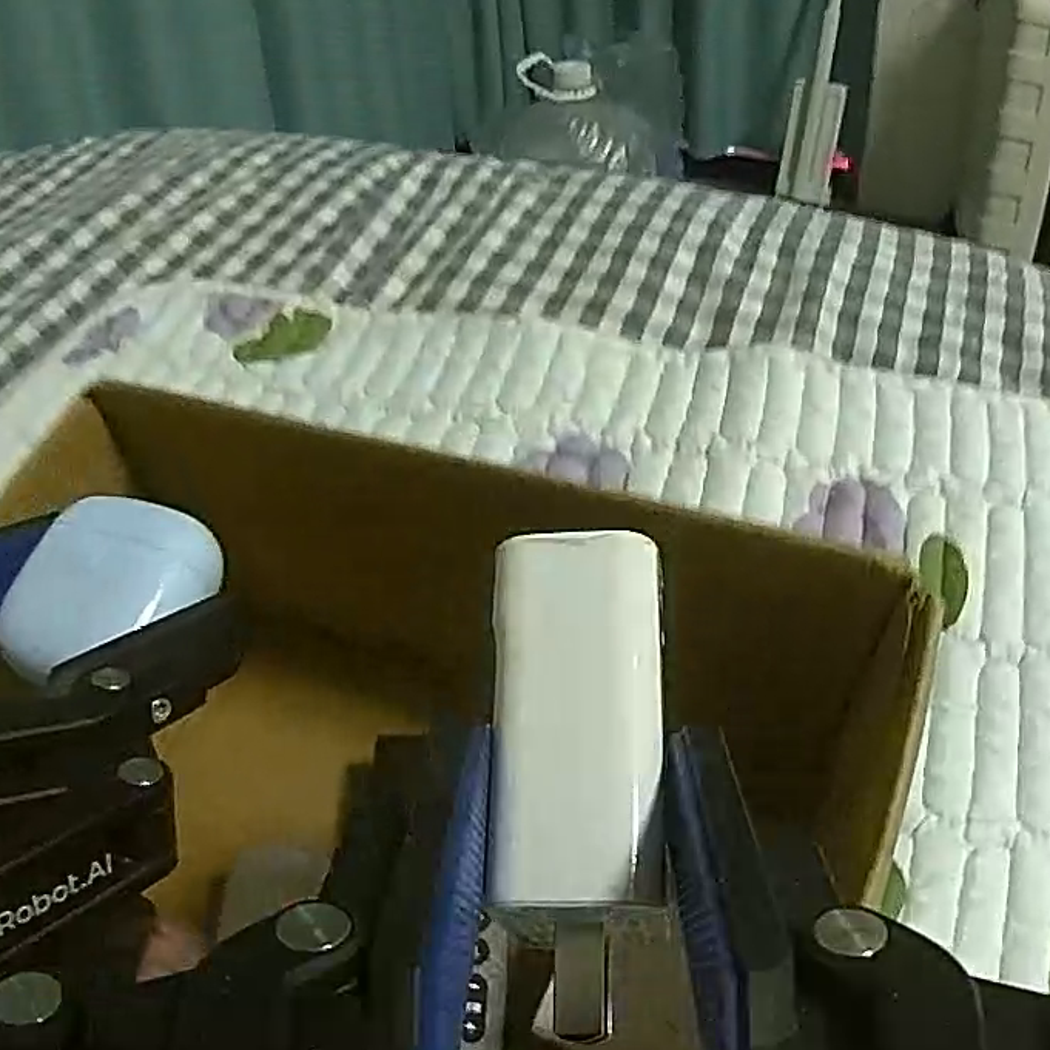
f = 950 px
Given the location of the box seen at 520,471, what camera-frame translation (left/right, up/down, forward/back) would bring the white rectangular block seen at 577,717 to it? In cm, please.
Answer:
1.2 cm to the left, 3.4 cm up and 8.6 cm forward
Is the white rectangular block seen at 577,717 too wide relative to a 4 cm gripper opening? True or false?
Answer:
false
